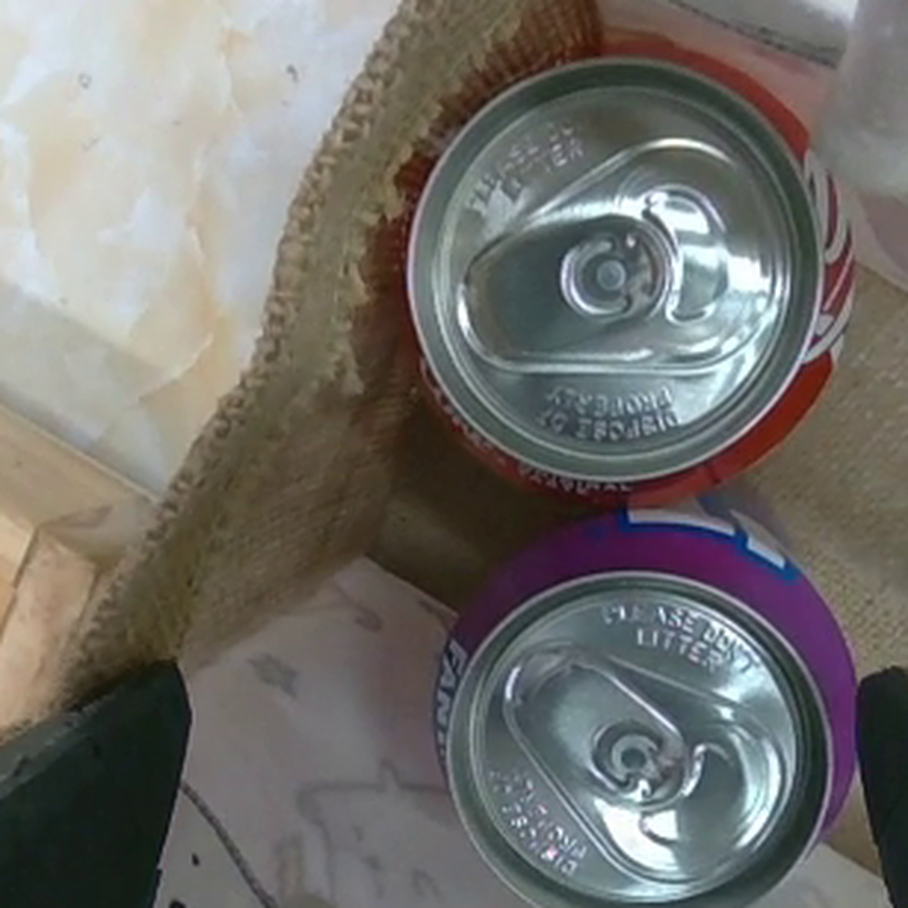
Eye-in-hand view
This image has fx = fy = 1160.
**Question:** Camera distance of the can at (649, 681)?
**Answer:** 15.9 cm.

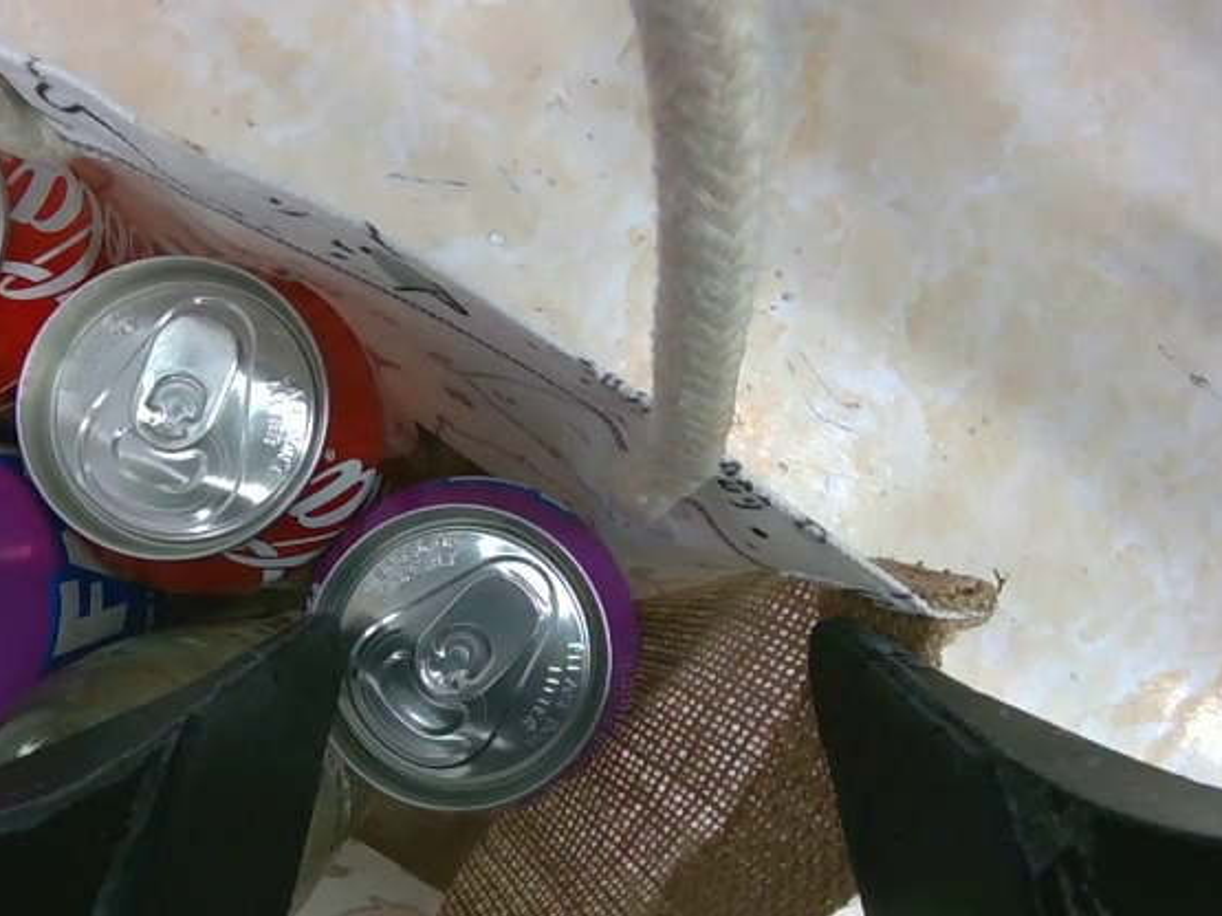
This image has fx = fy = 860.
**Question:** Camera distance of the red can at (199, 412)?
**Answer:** 14.9 cm.

